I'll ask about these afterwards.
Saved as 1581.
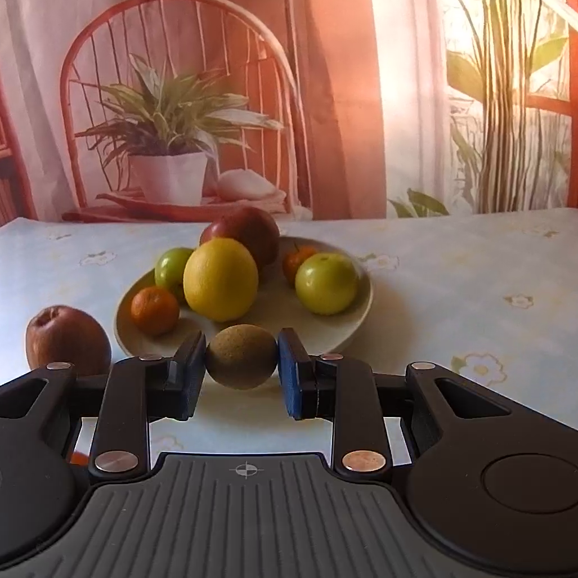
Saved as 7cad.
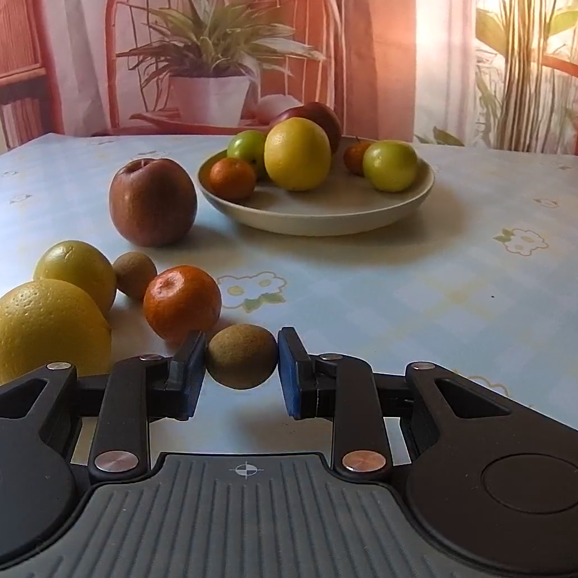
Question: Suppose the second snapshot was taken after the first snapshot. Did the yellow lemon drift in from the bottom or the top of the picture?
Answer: the bottom

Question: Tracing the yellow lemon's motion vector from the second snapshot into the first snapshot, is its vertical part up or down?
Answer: down

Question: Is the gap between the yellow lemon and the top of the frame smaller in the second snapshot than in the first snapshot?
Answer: yes

